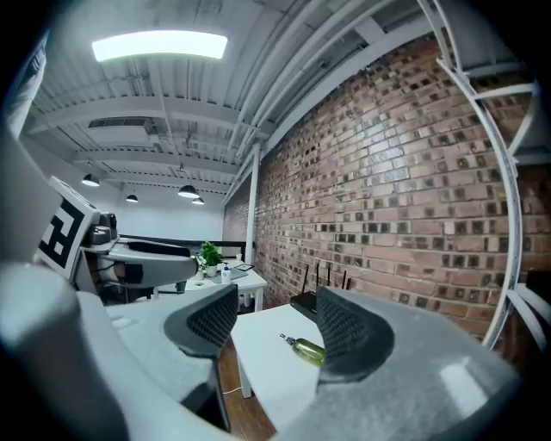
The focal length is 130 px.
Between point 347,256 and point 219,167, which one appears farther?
point 219,167

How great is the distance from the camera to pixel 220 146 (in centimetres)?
233.7

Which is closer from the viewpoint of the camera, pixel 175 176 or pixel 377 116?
pixel 377 116

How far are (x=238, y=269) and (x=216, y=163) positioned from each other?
3.16 m

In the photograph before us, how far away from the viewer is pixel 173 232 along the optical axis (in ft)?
13.48

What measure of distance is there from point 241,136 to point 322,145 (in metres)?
1.87

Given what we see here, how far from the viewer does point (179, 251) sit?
173mm

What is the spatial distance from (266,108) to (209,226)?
4502mm

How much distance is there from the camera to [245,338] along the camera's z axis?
0.38 metres

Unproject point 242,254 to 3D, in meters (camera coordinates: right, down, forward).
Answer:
(-0.514, 0.514, 1.950)

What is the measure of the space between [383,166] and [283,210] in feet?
3.15

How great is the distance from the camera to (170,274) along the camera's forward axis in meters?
0.11

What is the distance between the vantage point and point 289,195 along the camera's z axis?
125.4 cm

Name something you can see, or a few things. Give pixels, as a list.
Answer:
- bottle (306,349)

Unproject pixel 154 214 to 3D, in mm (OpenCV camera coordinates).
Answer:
(-4584, -280, 3879)

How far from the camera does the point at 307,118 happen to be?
106.5cm

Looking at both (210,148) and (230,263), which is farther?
(210,148)

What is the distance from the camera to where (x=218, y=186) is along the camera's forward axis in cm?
468.1
